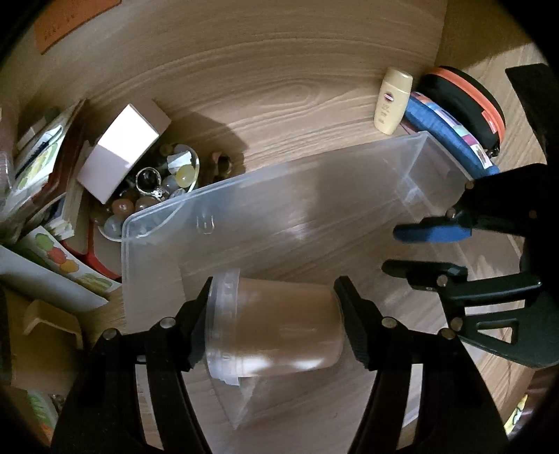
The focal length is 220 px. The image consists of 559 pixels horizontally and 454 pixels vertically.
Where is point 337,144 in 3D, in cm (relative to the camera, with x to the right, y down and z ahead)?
(7.4, -10.6, 25.7)

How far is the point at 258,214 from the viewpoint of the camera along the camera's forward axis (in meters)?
0.16

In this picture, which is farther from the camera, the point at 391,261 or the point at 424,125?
the point at 424,125

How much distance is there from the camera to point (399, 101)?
21.6 centimetres

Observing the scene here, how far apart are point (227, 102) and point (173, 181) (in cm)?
10.2

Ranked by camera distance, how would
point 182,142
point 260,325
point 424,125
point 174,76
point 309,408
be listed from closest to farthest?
point 260,325
point 309,408
point 174,76
point 182,142
point 424,125

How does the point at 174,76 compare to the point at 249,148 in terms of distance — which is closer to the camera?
the point at 174,76

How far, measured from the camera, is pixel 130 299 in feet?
0.28

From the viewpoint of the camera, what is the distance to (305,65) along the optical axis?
0.602 ft

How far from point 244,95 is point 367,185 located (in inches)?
5.93

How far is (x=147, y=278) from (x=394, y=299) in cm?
18.2

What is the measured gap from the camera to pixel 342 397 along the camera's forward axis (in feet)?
0.38

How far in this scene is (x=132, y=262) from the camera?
0.10m

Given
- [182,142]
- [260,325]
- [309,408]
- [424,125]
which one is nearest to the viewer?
[260,325]

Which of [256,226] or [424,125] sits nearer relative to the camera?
[256,226]

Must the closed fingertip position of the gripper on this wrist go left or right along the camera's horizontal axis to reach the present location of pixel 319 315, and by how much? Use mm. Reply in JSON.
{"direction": "right", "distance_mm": 19}

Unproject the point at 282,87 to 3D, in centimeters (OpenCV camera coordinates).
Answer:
(0.3, -15.0, 19.8)

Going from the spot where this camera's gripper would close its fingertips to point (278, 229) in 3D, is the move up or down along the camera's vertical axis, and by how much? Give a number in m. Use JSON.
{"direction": "up", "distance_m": 0.032}

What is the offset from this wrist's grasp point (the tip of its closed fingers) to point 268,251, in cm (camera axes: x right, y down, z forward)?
(-0.9, -1.4, 4.6)

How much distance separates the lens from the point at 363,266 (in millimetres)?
168

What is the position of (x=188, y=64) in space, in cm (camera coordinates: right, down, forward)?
(-8.0, -14.2, 13.6)

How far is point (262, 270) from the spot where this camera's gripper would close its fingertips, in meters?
0.04

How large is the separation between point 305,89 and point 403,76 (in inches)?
5.17

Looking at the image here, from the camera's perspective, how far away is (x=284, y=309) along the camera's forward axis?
0.303ft

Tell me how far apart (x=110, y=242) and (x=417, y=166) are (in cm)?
29.8

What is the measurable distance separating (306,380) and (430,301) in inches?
4.92

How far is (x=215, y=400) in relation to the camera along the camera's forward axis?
4.50 inches
